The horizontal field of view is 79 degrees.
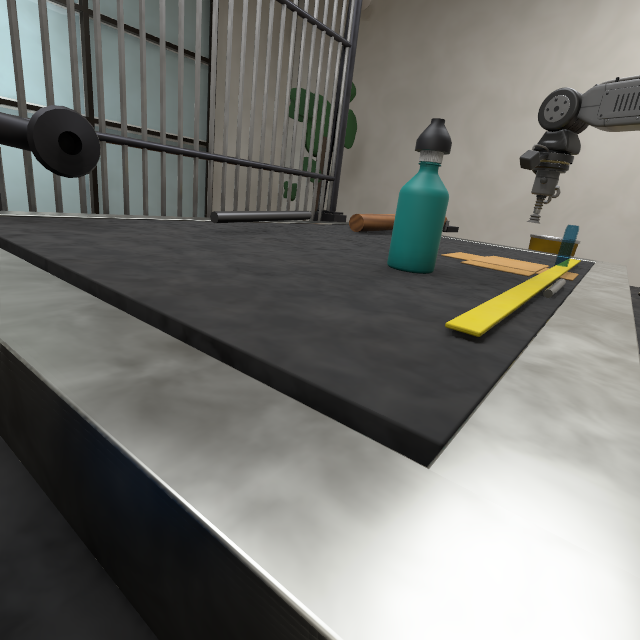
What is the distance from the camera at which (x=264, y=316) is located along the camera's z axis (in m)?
0.319

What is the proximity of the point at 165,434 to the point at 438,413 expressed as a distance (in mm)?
132

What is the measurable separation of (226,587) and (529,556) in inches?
3.73

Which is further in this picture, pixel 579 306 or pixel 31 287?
pixel 579 306

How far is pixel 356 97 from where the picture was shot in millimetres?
3655

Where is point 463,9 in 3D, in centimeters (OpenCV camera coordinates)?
(110.3, -238.8, 299.7)

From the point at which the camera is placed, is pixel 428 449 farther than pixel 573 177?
No

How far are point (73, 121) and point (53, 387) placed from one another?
63.5cm

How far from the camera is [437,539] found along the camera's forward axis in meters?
0.125

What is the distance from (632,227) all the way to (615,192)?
26.3 cm

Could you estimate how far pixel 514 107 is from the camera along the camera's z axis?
2910 mm

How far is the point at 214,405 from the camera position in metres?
0.184

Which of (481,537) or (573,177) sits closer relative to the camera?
(481,537)

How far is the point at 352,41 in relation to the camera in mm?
1595

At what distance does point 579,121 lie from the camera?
0.696 meters

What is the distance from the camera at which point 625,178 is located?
2602 millimetres

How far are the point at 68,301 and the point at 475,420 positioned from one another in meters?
0.296

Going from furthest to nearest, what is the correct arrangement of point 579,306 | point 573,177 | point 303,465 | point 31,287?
point 573,177
point 579,306
point 31,287
point 303,465

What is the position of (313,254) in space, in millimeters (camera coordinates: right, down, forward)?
(-11, -113, 671)

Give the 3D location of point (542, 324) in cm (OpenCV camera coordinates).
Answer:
(23.0, 0.5, 40.3)

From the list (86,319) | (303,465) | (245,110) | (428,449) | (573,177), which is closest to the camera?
(303,465)

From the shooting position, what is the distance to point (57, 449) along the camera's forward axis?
19.3 centimetres

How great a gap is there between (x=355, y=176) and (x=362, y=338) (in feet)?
12.461
